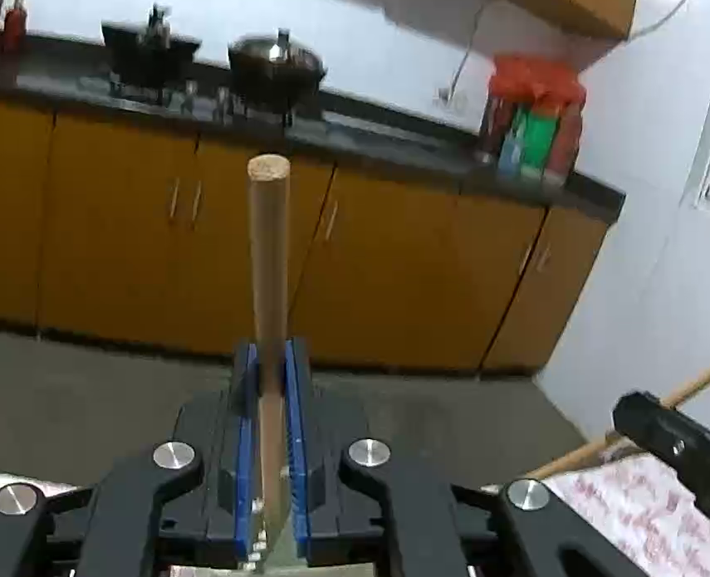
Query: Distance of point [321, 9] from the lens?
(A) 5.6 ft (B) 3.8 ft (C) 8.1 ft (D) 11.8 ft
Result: A
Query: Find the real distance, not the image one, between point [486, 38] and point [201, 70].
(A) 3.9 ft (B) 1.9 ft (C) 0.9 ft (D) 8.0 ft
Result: A
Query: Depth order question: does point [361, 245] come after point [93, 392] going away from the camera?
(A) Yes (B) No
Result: A
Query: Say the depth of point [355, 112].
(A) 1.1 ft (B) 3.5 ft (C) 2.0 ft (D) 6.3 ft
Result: D
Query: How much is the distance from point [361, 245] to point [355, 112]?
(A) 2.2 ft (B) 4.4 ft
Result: A
